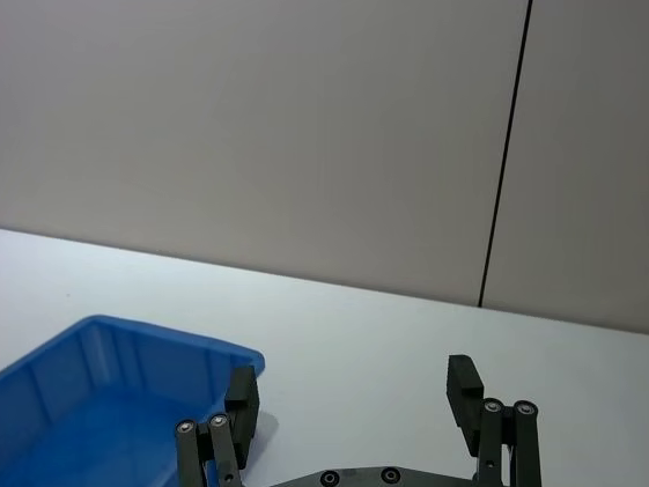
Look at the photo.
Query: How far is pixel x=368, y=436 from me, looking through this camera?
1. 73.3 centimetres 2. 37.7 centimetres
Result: 2
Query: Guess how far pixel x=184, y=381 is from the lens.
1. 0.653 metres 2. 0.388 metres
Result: 2
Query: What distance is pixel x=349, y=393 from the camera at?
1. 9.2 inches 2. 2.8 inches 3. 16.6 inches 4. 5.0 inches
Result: 3
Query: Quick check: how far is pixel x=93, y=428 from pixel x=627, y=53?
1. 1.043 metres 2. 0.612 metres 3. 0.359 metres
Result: 2
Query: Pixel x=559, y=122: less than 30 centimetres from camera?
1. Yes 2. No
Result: 2
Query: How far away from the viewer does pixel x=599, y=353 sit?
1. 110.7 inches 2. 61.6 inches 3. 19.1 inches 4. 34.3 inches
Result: 3
